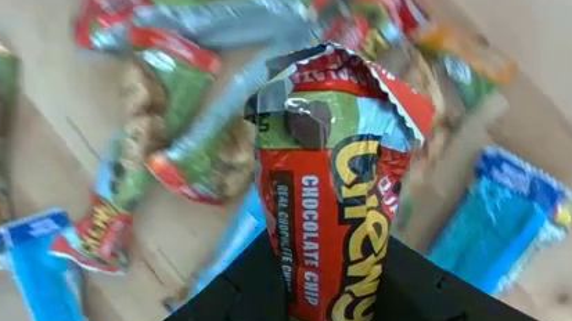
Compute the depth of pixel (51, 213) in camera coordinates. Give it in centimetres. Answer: The camera is 25.1 cm from pixel (51, 213).
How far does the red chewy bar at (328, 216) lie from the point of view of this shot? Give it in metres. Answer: I'd say 0.070 m.
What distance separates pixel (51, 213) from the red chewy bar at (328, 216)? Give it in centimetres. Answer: I get 22.9 cm.
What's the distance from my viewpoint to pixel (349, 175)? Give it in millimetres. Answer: That's 69 mm.
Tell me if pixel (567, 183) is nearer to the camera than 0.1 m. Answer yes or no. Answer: no
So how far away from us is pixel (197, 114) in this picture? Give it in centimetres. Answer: Roughly 20.9 cm.
